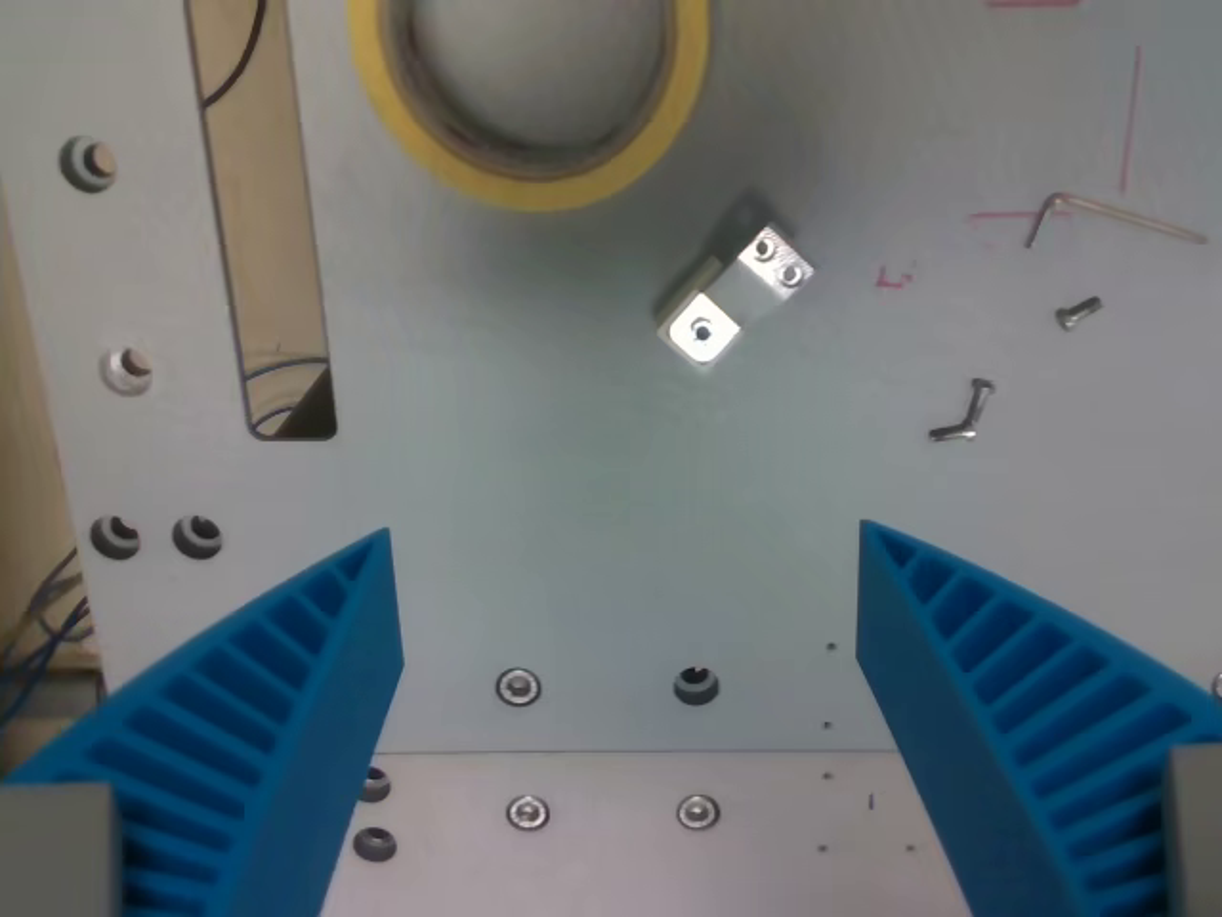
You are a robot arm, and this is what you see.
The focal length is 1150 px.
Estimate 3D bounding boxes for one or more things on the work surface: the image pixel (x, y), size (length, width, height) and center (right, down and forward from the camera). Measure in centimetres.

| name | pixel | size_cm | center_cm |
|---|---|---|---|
| silver metal bracket | [716, 304] | [5.0, 2.4, 3.0] | [3.8, -5.5, 37.9] |

